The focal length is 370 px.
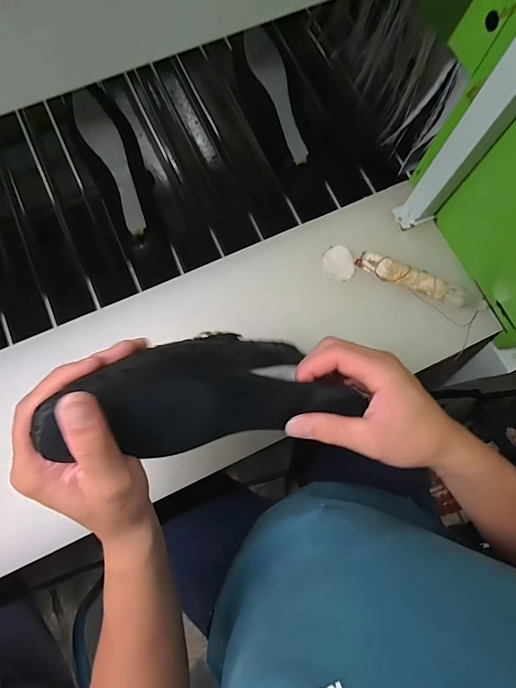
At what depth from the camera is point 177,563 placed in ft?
1.817

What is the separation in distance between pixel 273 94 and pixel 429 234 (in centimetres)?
29.9

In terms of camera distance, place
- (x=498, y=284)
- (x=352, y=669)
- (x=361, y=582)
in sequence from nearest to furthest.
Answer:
(x=352, y=669) → (x=361, y=582) → (x=498, y=284)

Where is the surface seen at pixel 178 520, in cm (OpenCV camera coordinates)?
(-12.4, 27.6, 57.4)

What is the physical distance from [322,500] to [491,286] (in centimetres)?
32.9

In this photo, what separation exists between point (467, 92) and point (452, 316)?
0.778 feet

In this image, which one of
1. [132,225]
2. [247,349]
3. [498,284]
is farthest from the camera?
[132,225]

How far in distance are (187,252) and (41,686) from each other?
2.132ft

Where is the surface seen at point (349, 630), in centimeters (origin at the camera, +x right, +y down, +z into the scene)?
(6.1, 19.0, 24.3)

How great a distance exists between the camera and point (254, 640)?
0.964 ft

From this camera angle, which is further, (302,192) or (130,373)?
(302,192)

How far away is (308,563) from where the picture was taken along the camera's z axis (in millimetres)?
325

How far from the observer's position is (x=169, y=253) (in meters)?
0.538

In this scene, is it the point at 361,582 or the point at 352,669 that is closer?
the point at 352,669

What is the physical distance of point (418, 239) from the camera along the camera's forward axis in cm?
49.2

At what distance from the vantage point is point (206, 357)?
0.948ft

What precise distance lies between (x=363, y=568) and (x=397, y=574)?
0.094 feet

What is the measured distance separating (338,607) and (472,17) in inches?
20.06

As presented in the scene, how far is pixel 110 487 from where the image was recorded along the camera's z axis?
0.767ft

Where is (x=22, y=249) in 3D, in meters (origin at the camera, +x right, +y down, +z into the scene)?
(-0.345, -0.139, 0.538)

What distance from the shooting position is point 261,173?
0.547 meters

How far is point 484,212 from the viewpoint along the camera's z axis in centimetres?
41.8
